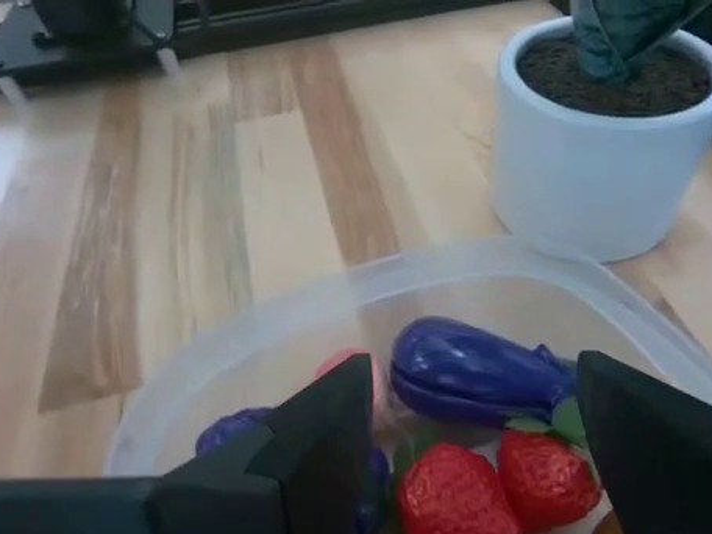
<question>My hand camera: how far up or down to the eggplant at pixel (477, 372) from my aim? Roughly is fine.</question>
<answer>I'd say 3 cm down.</answer>
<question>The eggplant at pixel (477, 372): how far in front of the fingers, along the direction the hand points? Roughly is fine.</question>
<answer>The eggplant at pixel (477, 372): 4 cm.</answer>
